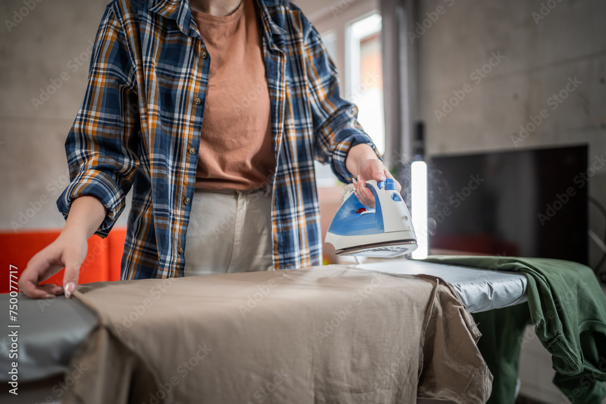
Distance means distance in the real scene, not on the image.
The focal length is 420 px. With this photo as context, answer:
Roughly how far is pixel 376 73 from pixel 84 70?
2560 mm

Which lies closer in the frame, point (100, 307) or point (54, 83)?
point (100, 307)

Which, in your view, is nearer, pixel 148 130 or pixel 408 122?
pixel 148 130

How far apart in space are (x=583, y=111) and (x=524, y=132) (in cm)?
36

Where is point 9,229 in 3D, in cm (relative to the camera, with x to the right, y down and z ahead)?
(-171, 16, 248)

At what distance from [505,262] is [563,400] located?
5.07 ft

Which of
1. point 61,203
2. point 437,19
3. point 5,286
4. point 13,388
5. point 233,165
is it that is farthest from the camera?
point 437,19

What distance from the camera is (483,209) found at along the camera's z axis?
8.55 feet

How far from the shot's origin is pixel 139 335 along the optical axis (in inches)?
19.9

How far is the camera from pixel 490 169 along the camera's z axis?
2.58 metres

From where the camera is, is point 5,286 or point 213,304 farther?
point 5,286

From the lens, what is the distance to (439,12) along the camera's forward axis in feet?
10.8

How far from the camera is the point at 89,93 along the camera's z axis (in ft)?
2.74

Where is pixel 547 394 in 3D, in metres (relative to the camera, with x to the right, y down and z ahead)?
(1.22, 0.96, 2.12)

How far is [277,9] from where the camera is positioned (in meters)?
1.08

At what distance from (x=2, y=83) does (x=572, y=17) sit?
329 cm

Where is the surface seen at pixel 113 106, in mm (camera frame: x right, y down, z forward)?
(-382, -193, 857)

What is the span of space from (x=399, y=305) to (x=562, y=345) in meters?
0.41

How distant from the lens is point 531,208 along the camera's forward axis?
2.36 m

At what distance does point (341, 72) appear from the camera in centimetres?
432

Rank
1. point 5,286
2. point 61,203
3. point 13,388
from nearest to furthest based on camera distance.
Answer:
point 13,388
point 61,203
point 5,286

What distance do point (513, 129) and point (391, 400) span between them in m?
2.54

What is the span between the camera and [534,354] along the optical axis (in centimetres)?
219
